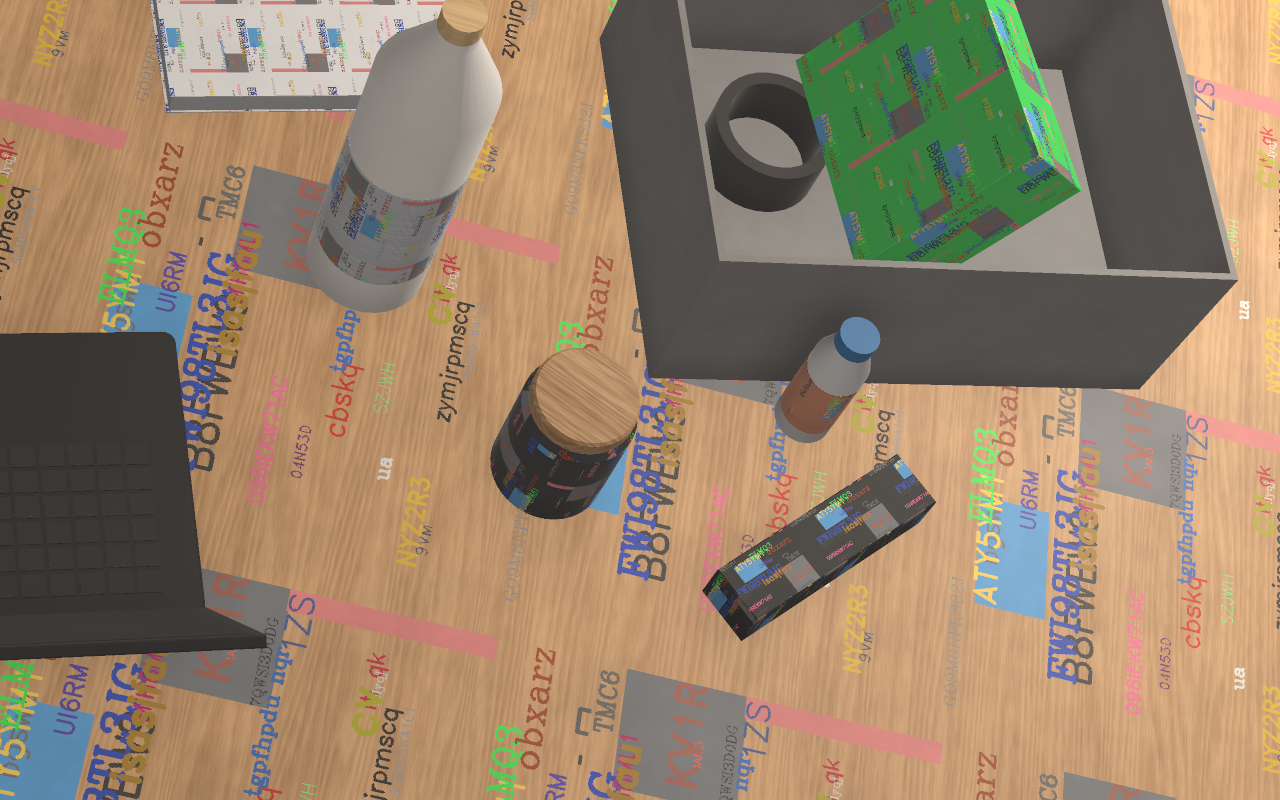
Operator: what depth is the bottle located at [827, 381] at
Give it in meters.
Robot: 2.08
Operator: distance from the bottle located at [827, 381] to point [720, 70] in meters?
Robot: 0.33
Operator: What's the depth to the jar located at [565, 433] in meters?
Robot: 1.97
